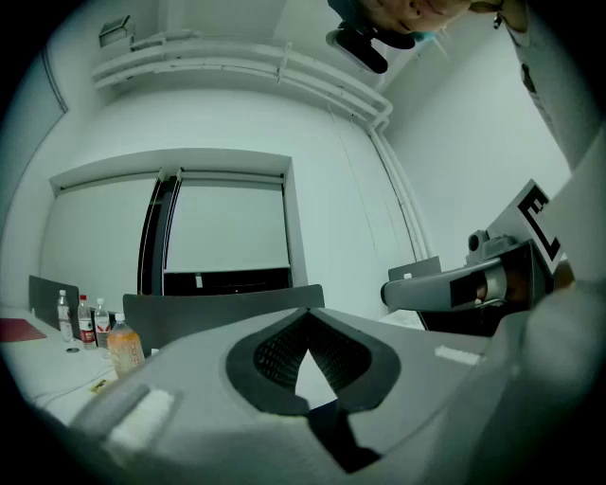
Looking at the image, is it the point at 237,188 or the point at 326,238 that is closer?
the point at 326,238

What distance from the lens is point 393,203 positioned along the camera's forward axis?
117.2cm

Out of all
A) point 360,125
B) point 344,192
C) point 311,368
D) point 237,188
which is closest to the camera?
point 311,368

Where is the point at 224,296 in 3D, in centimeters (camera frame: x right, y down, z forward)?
(-26.9, 19.6, 43.4)

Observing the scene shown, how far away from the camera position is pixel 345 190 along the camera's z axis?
3.059 feet

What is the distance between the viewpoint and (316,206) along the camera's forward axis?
0.790m

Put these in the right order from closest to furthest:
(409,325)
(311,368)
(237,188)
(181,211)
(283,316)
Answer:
(283,316) → (311,368) → (409,325) → (181,211) → (237,188)

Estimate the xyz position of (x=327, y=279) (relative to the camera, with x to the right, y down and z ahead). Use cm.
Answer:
(11.5, 19.8, 68.2)

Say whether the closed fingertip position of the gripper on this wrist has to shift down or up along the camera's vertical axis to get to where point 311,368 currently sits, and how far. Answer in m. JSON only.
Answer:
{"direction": "down", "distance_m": 0.343}

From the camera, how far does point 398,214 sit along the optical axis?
45.31 inches

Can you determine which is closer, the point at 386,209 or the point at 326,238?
the point at 326,238

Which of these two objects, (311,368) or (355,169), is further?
(355,169)

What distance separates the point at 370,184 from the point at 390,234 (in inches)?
17.73

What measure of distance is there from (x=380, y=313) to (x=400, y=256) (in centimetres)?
49.0

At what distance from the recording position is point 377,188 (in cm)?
112.3

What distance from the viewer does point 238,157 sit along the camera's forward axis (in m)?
0.748

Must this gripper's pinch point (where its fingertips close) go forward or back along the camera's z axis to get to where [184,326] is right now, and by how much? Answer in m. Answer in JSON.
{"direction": "forward", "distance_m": 0.243}

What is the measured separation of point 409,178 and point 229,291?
6.344 ft

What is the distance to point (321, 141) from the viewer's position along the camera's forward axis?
1.014m

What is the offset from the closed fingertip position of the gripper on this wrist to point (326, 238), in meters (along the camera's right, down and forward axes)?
(0.111, -0.061, 0.643)

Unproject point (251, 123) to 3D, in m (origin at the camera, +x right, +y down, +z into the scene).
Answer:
(-0.367, -0.815, 0.807)

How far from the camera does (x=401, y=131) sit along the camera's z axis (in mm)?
1309

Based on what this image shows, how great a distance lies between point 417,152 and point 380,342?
76.56 inches

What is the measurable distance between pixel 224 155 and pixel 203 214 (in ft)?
1.210

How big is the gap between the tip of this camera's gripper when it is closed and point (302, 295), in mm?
451

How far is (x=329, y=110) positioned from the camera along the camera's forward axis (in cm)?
128.9

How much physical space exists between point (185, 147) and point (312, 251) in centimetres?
91.9
